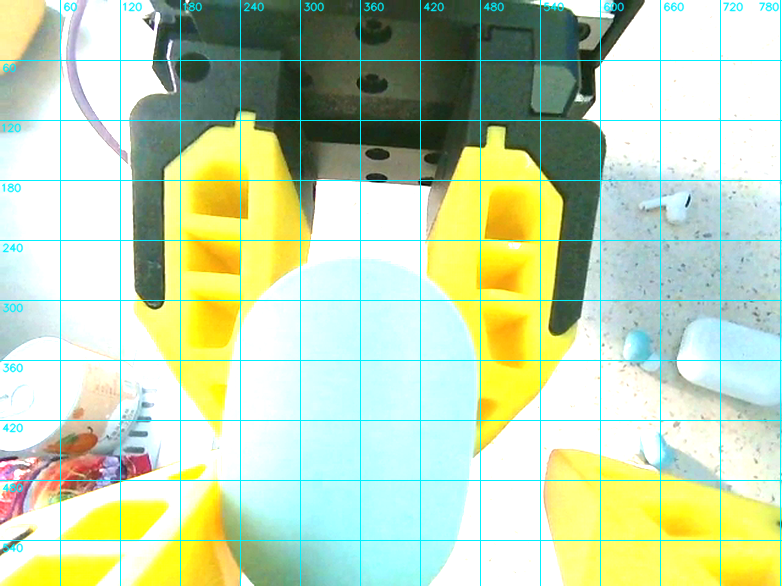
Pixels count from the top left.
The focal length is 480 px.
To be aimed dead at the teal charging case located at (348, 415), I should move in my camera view up.
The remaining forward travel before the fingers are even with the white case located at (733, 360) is 168 mm.
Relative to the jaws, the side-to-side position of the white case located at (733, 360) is 200 mm to the right.
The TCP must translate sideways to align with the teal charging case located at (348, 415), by 8 mm to the left.
